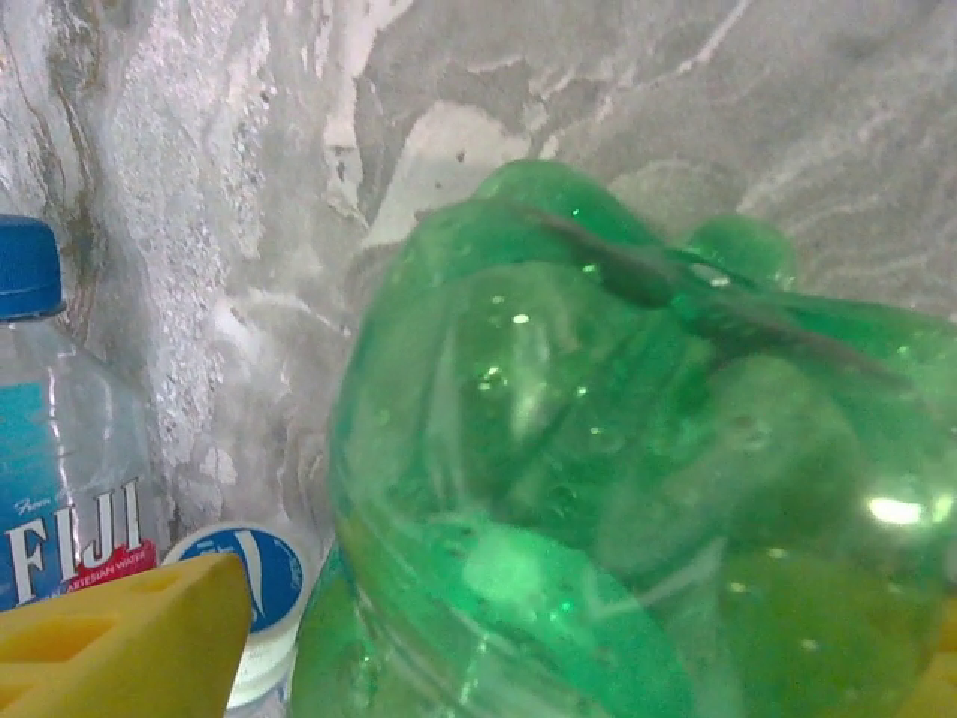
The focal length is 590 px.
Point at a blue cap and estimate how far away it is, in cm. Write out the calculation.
Pixel: (32, 287)
Endpoints: (31, 219), (31, 314)
Apparent size = 314 − 219 = 95 px
Actual size ≈ 2.3 cm
Distance from the camera = focal length × actual size ÷ apparent size = 590 × 2.3 ÷ 95 = 14.3 cm
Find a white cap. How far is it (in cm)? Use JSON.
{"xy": [280, 584], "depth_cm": 14.9}
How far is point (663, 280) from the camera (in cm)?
8.4
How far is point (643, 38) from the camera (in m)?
0.078
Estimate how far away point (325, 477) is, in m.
0.142
